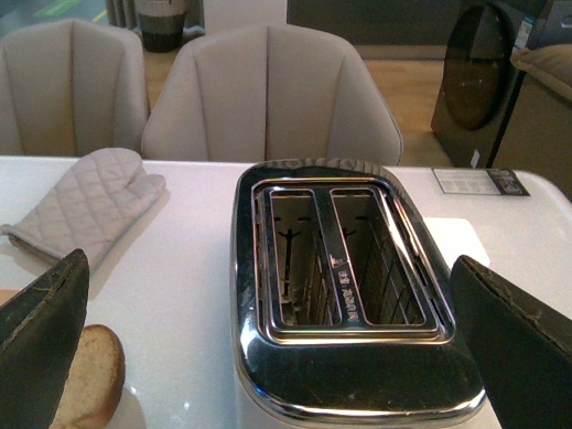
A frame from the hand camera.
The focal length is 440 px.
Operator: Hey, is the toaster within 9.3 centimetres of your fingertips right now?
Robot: No.
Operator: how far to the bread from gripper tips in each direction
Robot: 12.3 centimetres to the left, 26.8 centimetres down and 13.9 centimetres forward.
